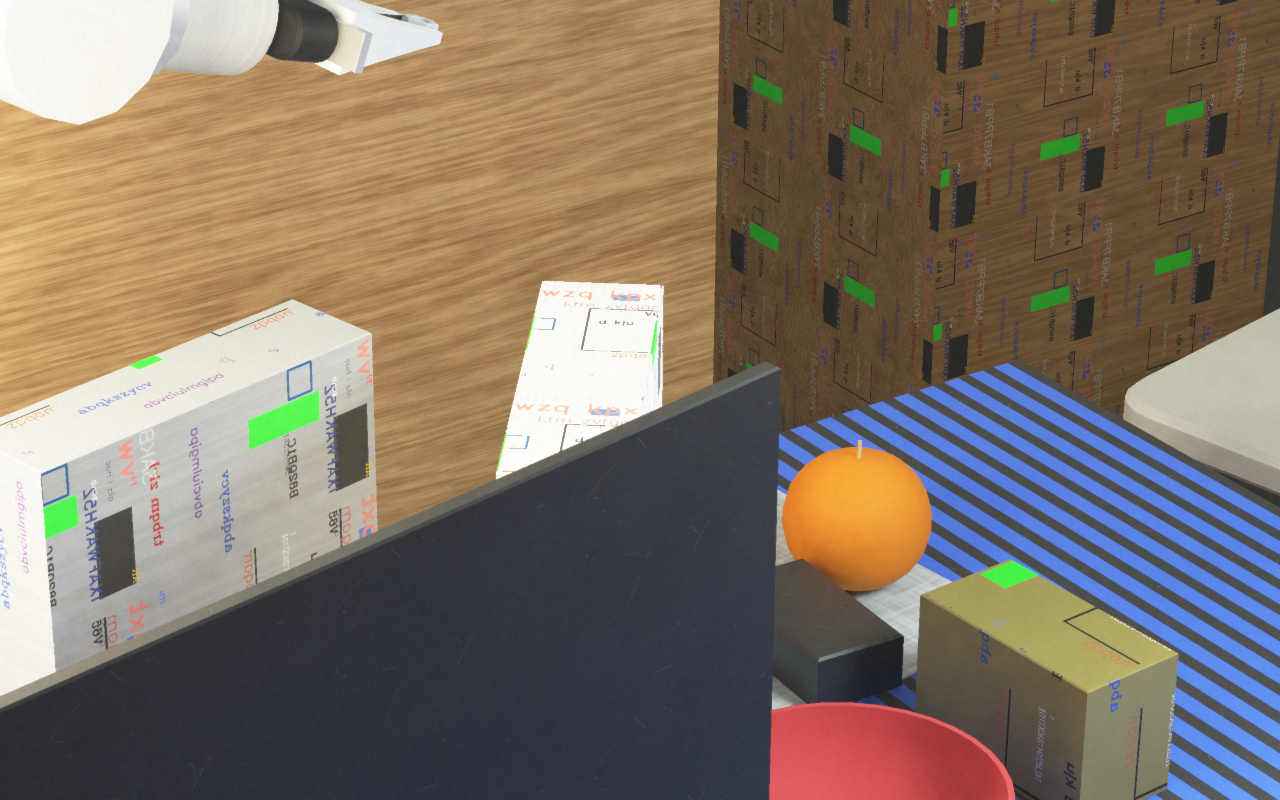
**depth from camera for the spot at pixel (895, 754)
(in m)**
1.73 m.

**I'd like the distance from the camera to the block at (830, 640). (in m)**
That's 1.84 m.

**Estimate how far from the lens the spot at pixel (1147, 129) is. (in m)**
Close to 3.28 m.

